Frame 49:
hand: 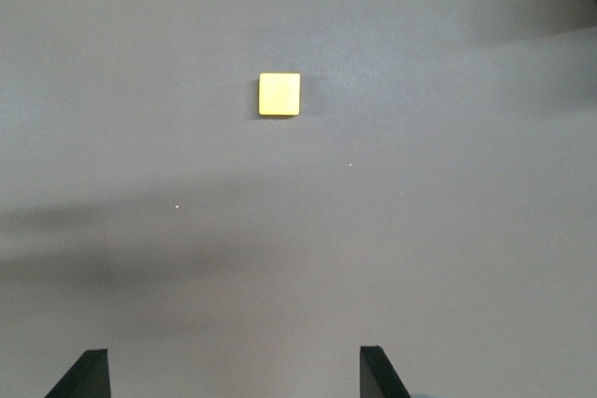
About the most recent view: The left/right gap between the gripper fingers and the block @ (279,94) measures 35 millimetres to the right.
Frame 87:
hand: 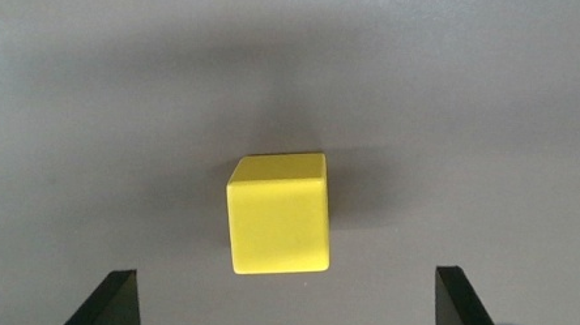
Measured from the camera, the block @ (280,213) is 253 millimetres away.
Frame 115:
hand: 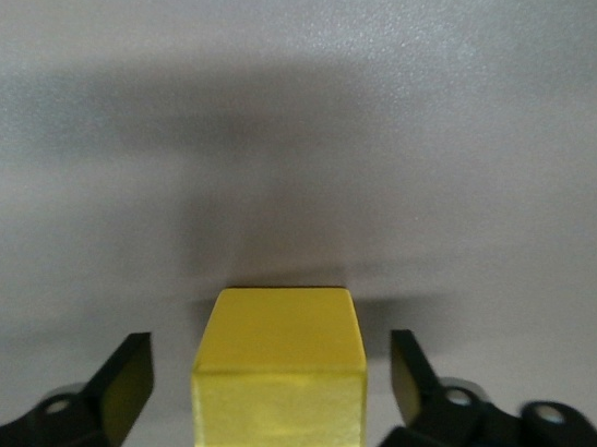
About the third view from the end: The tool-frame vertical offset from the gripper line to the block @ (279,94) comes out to 147 millimetres up.
